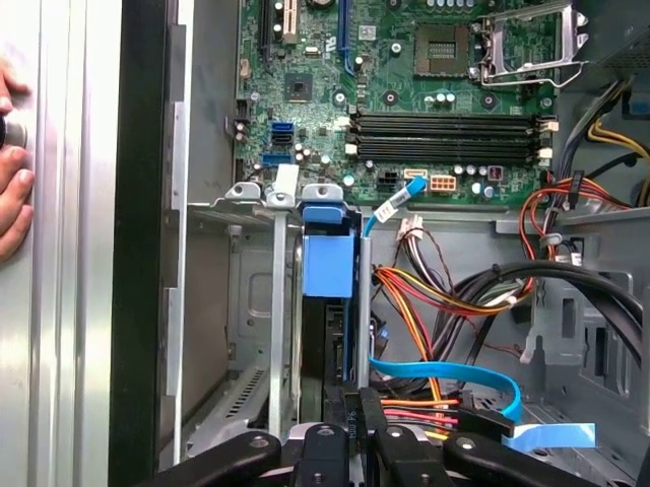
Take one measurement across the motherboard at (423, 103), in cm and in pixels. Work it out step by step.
Actual span ≈ 24.0 cm
Edges: (237, 103), (553, 103)
Span in pixels = 553 - 237 = 316 px
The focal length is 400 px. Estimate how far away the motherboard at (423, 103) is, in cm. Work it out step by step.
Distance from the camera = focal length * actual span / span in pixels = 400 * 24.0 / 316 = 30.4 cm
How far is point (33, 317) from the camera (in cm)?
34.1
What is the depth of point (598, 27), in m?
0.27
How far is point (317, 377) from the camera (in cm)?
17.5
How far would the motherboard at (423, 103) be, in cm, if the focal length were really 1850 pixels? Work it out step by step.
Distance from the camera = focal length * actual span / span in pixels = 1850 * 24.0 / 316 = 140.5 cm
